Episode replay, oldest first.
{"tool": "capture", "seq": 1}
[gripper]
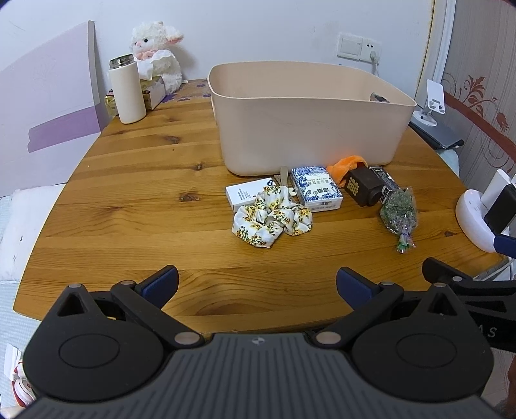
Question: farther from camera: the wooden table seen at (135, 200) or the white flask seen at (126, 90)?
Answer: white flask

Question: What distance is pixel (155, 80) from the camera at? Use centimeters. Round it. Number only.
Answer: 50

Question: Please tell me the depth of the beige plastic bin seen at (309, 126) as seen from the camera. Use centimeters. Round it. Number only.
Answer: 27

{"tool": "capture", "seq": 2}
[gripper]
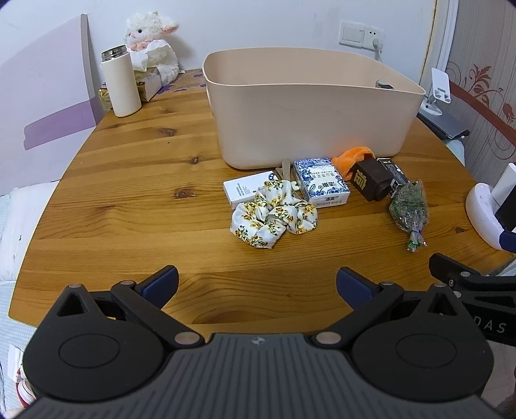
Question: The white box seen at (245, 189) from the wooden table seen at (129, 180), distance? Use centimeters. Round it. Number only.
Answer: 17

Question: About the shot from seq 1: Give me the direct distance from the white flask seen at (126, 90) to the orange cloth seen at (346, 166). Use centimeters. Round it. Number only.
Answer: 45

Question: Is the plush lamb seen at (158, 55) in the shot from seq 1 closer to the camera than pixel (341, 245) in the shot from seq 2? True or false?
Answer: false

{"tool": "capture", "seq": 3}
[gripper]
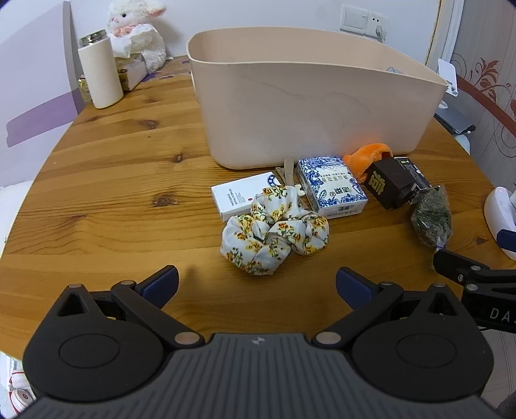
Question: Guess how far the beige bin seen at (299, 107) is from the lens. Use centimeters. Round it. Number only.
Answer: 19

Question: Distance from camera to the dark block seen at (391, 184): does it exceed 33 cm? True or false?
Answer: false

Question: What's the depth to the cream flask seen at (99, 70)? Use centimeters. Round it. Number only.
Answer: 31

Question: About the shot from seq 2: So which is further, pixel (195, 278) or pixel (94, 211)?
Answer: pixel (94, 211)

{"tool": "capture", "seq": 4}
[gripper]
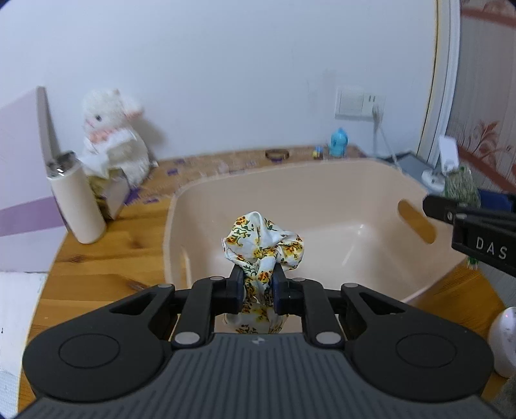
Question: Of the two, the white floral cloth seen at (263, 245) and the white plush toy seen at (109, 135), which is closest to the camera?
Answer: white floral cloth

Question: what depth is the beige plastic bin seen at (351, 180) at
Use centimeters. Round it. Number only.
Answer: 33

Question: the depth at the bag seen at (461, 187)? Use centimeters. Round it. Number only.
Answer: 14

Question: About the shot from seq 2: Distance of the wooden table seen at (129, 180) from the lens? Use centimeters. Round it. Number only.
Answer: 30

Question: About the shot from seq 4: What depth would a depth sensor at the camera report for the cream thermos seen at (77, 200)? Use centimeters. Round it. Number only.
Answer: 30

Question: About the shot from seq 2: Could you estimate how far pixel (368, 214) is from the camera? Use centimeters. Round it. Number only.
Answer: 26

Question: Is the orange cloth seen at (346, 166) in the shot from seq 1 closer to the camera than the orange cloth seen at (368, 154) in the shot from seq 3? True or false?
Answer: false

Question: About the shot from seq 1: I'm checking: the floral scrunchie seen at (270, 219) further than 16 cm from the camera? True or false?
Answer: true

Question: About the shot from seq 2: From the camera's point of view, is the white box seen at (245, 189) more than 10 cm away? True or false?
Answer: true

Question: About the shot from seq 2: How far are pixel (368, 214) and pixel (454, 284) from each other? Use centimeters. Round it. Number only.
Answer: 15

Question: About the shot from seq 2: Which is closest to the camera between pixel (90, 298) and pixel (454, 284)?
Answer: pixel (90, 298)

